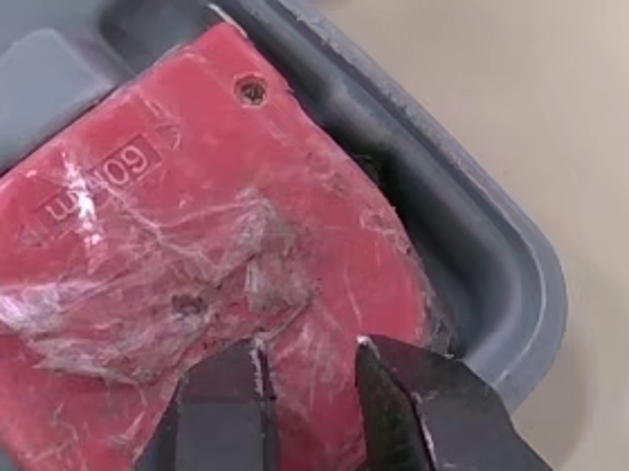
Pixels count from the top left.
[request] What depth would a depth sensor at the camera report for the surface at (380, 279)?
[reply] 10.1 centimetres
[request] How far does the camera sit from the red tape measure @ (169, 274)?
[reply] 9.7 centimetres
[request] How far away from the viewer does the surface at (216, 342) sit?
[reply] 9.7 centimetres
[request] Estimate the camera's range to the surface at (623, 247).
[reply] 11.7 centimetres
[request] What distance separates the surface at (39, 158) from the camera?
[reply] 9.9 centimetres
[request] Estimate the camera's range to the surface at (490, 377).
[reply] 10.5 centimetres
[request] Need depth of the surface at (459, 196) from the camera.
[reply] 11.1 centimetres
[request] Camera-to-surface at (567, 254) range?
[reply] 11.6 centimetres
